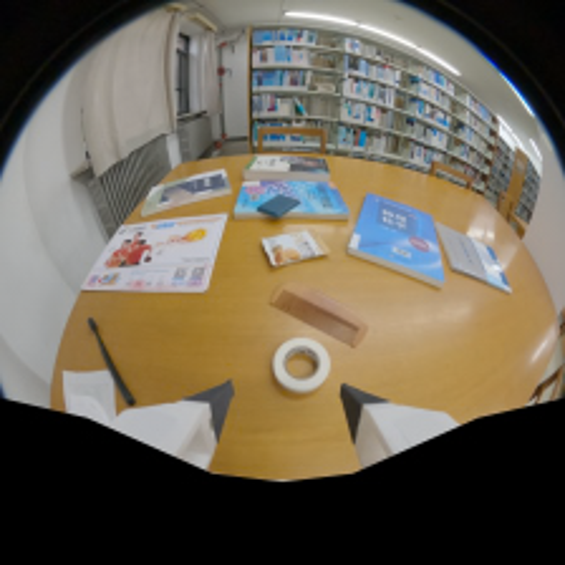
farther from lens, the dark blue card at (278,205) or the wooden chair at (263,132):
the wooden chair
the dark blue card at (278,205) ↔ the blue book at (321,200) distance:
111 millimetres
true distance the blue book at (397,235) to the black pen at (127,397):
549 millimetres
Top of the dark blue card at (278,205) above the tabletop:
22 millimetres
